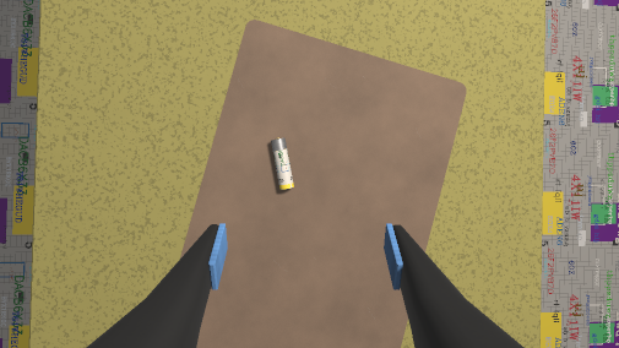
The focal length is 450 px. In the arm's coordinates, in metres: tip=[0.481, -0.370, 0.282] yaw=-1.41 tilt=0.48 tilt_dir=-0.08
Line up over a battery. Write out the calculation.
Battery: pixel (282, 163)
Spot straight below the gripper: (267, 174)
Error right in the picture ~ 0.014 m
Error up in the picture ~ 0.011 m
Picture right, in the arm's axes = (cos(yaw), sin(yaw)) = (cos(-1.41), sin(-1.41)) = (0.160, -0.987)
Picture up, in the arm's axes = (-sin(yaw), cos(yaw)) = (0.987, 0.160)
Move = error right * picture right + error up * picture up = 0.014 * (0.160, -0.987) + 0.011 * (0.987, 0.160) = (0.013, -0.012) m
Goal = tip + move = (0.481, -0.370) + (0.013, -0.012) = (0.494, -0.382) m
Length of the move = sqrt(0.013**2 + (-0.012)**2) = 0.018 m
Lined up before moving (within 0.02 m)? 0.018 < 0.02, so yes
